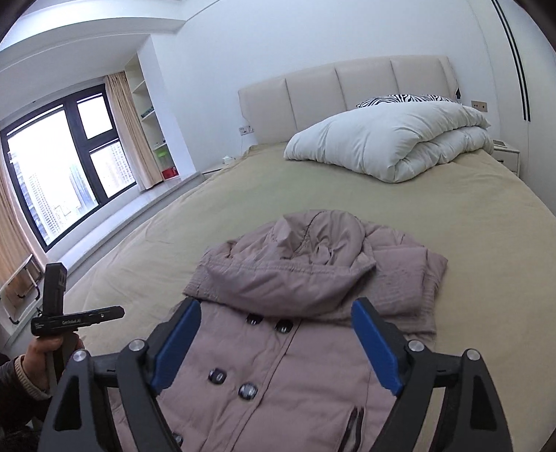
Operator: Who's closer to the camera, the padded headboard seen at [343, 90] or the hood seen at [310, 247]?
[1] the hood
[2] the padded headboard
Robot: [1] the hood
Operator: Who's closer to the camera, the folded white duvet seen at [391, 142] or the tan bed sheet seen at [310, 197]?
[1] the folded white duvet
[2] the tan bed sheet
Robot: [1] the folded white duvet
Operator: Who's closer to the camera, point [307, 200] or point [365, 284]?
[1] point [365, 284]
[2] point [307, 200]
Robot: [1] point [365, 284]
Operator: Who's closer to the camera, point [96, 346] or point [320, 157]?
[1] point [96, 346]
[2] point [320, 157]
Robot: [1] point [96, 346]
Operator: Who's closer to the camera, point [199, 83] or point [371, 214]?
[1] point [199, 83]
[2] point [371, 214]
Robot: [2] point [371, 214]
